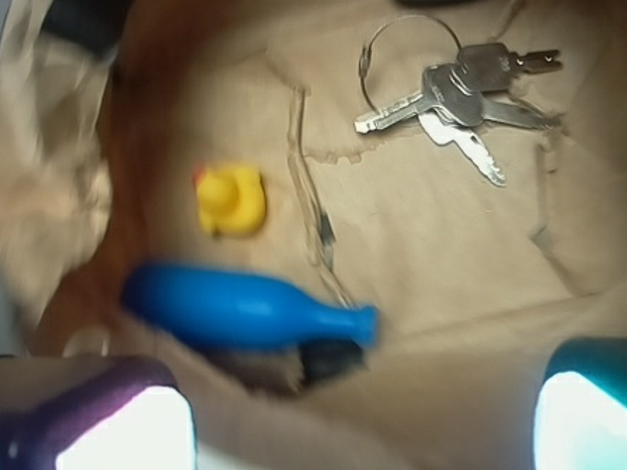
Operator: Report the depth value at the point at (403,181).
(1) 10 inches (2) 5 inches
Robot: 1
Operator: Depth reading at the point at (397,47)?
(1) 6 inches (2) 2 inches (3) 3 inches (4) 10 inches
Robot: 4
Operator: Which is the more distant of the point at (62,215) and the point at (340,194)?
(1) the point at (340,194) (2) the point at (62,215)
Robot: 1
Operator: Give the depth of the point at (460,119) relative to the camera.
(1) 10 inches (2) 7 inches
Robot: 1
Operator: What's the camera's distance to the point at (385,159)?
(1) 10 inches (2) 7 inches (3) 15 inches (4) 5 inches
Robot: 1
